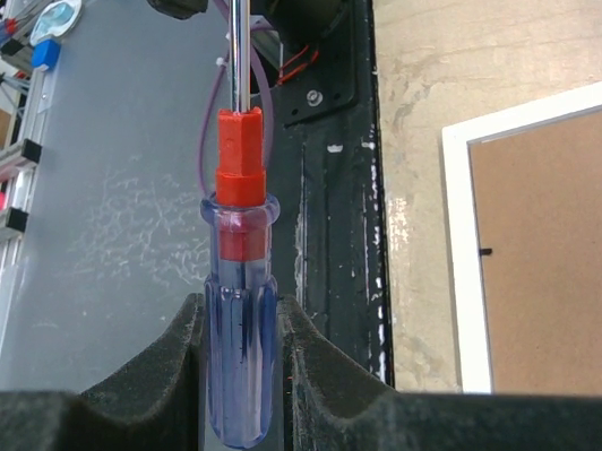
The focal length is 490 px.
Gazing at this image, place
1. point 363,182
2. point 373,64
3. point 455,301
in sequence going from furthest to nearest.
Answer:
point 373,64 > point 363,182 > point 455,301

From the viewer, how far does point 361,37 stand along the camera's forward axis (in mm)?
429

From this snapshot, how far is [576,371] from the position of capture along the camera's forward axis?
0.265 meters

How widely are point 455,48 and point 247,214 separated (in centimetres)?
31.6

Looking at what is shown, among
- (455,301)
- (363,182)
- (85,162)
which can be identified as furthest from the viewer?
(85,162)

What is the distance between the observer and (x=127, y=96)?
1.974ft

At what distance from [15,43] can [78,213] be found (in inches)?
26.76

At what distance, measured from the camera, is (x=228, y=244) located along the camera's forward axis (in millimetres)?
124

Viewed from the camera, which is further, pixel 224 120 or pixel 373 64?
pixel 373 64

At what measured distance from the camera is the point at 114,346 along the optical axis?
18.29 inches

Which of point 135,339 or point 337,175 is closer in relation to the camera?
point 337,175

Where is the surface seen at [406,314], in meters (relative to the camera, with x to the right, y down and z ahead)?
(0.069, 0.060, 0.332)

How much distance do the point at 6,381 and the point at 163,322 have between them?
0.891ft

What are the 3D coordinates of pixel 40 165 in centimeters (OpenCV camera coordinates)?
(-37.4, -8.7, 67.2)

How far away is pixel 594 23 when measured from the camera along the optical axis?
0.333 m

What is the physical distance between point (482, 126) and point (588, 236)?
0.316 ft

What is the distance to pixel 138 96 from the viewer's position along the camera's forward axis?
586 millimetres

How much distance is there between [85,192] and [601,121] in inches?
20.41

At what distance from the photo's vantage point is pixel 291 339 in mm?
104

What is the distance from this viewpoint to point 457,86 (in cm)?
37.1

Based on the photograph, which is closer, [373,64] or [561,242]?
[561,242]

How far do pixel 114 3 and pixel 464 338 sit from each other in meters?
0.668

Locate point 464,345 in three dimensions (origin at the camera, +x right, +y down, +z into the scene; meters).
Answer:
(0.096, 0.071, 0.298)
